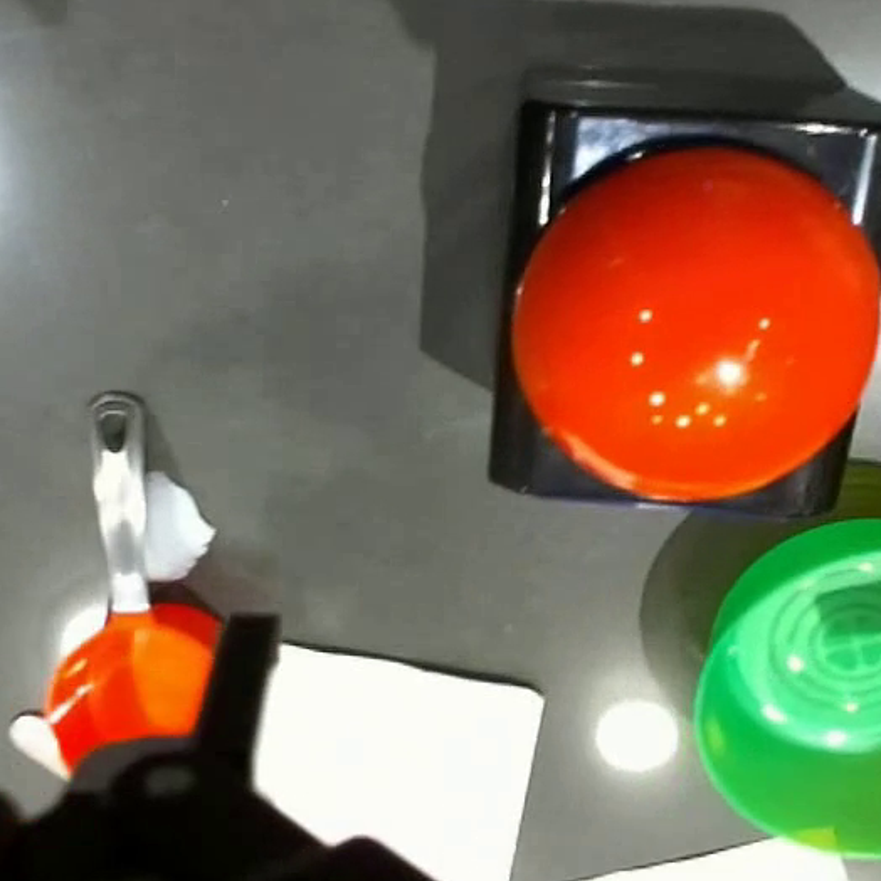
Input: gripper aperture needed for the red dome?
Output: Somewhere near 8.6 centimetres.
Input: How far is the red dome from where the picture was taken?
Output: 27.9 centimetres from the camera.
